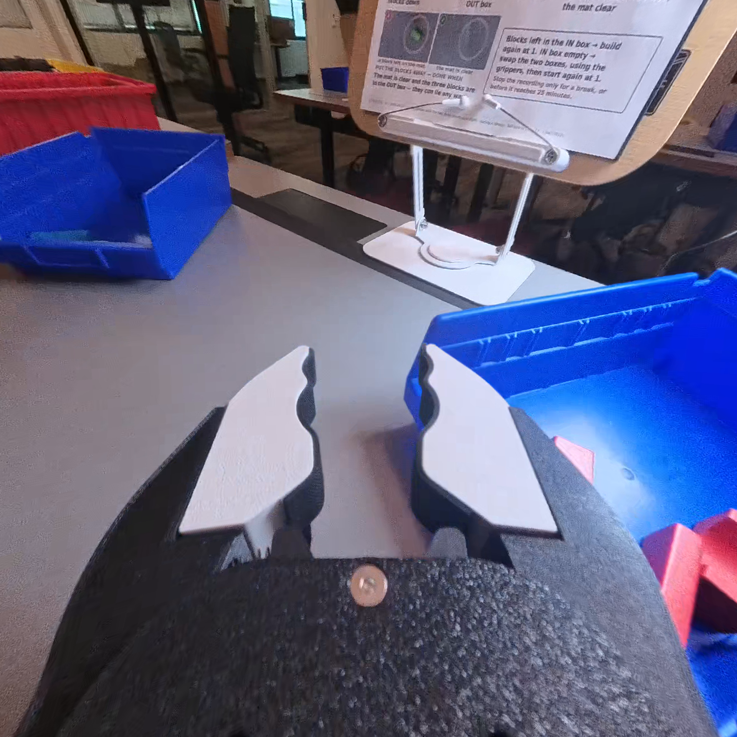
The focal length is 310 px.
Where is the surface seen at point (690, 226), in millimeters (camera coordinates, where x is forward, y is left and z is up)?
(1368, -1426, 629)

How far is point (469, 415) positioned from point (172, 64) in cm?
650.4

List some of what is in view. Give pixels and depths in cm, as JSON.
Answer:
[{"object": "red crate", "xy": [71, 103], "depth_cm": 58.6}]

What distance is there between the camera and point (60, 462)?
0.744ft

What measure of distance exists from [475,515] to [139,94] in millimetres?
981

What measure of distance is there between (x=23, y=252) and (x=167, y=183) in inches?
6.86

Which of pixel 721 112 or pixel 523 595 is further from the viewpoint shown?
pixel 721 112

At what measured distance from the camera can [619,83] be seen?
0.255 metres

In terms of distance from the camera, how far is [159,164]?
0.525m

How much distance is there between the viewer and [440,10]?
0.304 m

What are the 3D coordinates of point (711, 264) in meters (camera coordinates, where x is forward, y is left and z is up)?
(1.479, -1.639, 0.497)

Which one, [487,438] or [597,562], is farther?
[487,438]

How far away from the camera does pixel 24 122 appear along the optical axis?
557 millimetres

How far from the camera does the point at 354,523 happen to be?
209 mm

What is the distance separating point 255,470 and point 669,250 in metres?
3.132

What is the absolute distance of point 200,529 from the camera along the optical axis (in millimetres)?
61

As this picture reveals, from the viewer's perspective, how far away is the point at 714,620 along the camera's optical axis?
0.569ft

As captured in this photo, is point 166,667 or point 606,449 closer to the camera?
point 166,667
